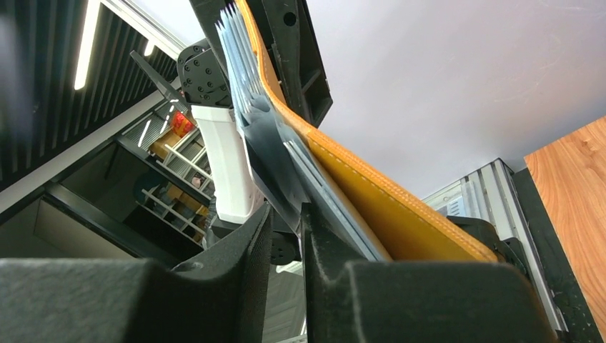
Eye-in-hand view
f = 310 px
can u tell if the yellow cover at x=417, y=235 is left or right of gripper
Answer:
right
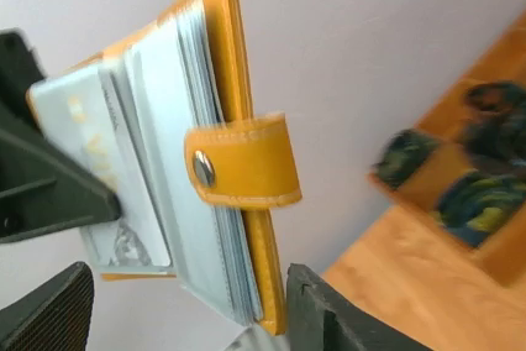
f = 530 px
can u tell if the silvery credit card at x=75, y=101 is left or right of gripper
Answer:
left
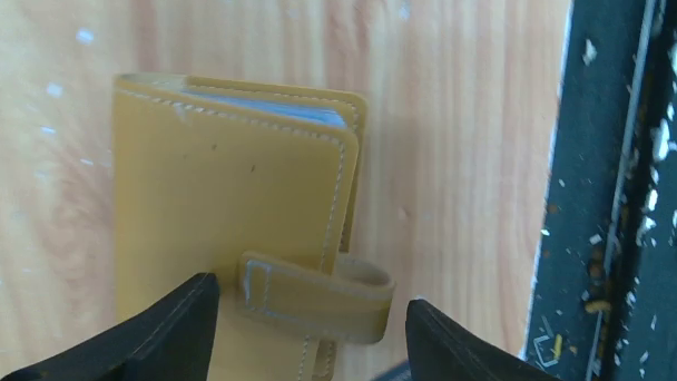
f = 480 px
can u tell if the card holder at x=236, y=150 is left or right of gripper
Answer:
left
